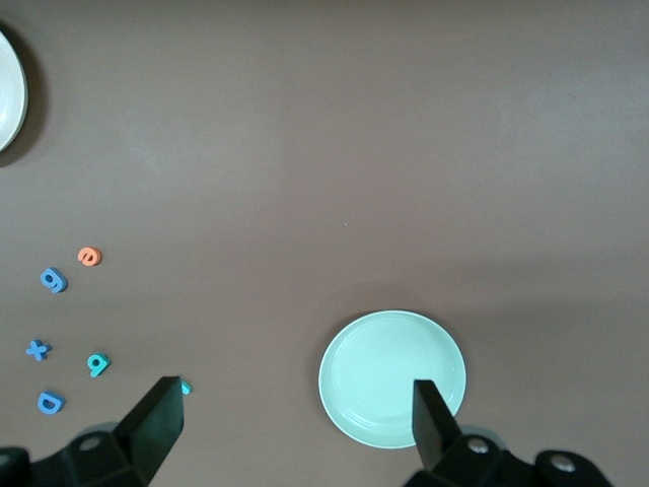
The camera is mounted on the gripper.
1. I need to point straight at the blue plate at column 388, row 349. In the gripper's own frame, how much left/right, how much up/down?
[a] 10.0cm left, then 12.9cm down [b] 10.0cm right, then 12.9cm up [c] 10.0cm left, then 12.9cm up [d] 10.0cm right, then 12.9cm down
d
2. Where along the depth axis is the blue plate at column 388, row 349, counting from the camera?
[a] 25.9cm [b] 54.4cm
b
